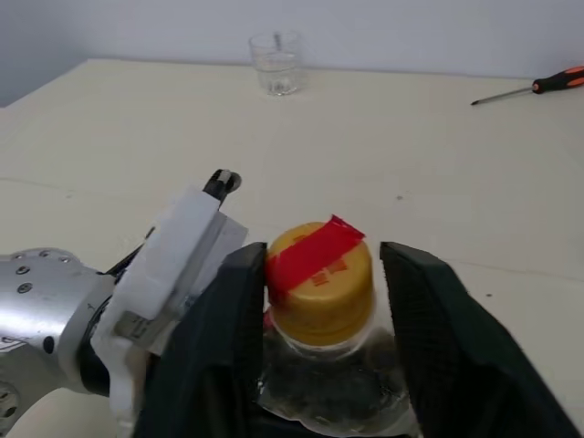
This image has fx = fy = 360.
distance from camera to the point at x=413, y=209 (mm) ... 367
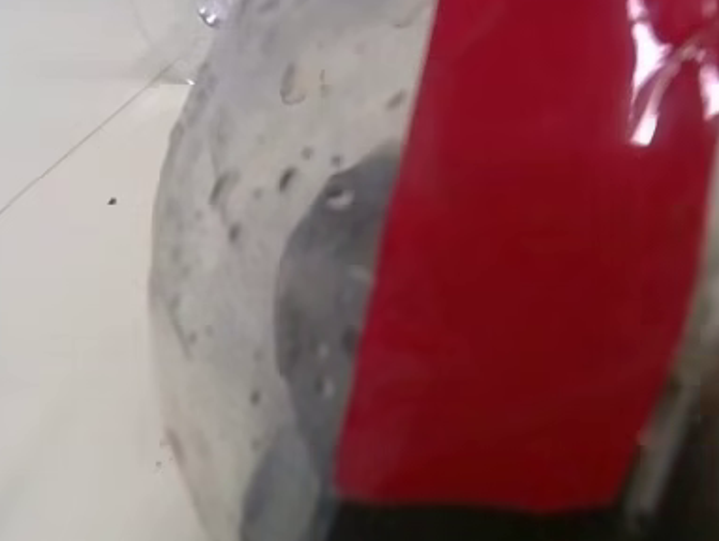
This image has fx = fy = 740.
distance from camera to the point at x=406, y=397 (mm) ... 74
